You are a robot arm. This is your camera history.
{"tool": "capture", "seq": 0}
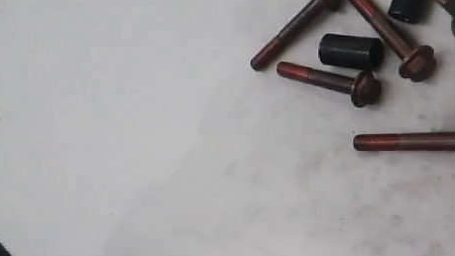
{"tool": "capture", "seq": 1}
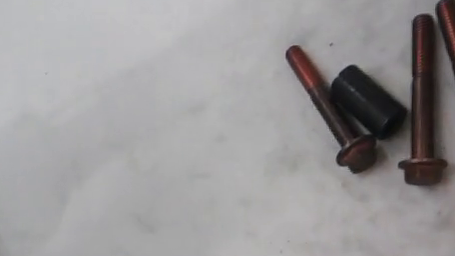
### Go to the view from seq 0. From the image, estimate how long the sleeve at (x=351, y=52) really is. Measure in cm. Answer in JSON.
{"value_cm": 3.8}

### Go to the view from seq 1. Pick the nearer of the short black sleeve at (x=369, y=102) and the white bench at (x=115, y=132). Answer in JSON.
{"value": "short black sleeve"}

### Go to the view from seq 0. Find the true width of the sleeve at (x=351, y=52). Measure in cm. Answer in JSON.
{"value_cm": 1.7}

